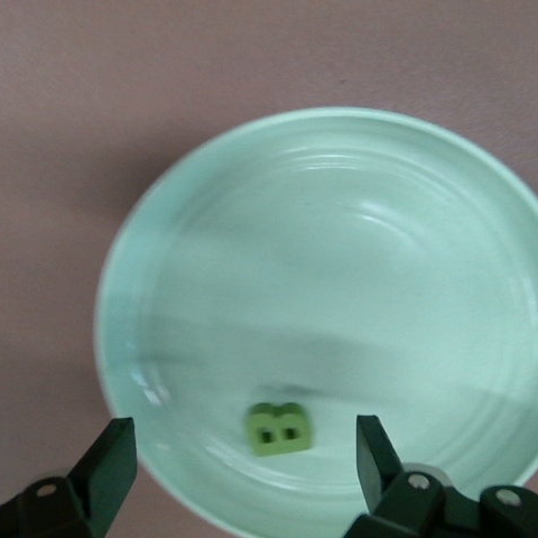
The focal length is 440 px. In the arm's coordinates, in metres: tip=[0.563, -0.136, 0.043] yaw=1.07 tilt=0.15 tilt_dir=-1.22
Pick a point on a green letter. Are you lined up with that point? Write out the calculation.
Green letter: at (279, 428)
Spot straight below the gripper: (259, 375)
Gap right in the picture ≈ 0.010 m
Gap up in the picture ≈ -0.024 m
Picture right, in the arm's axes = (cos(yaw), sin(yaw)) = (cos(1.07), sin(1.07)) = (0.480, 0.877)
Picture up, in the arm's axes = (-sin(yaw), cos(yaw)) = (-0.877, 0.480)
Move = gap right * picture right + gap up * picture up = 0.010 * (0.480, 0.877) + (-0.024) * (-0.877, 0.480) = (0.026, -0.003) m
Target = tip + move = (0.563, -0.136) + (0.026, -0.003) = (0.589, -0.139) m
Length of the move = sqrt(0.026^2 + (-0.003)^2) = 0.026 m
Lined up (within 0.02 m)? 0.026 >= 0.02, so no
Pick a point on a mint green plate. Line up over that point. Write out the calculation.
Mint green plate: at (361, 258)
Spot straight below the gripper: (259, 375)
Gap right in the picture ≈ 0.046 m
Gap up in the picture ≈ 0.057 m
Picture right, in the arm's axes = (cos(yaw), sin(yaw)) = (cos(1.07), sin(1.07)) = (0.480, 0.877)
Picture up, in the arm's axes = (-sin(yaw), cos(yaw)) = (-0.877, 0.480)
Move = gap right * picture right + gap up * picture up = 0.046 * (0.480, 0.877) + 0.057 * (-0.877, 0.480) = (-0.028, 0.068) m
Target = tip + move = (0.563, -0.136) + (-0.028, 0.068) = (0.535, -0.068) m
Length of the move = sqrt((-0.028)^2 + 0.068^2) = 0.074 m
Lined up already (within 0.02 m)? 0.074 >= 0.02, so no
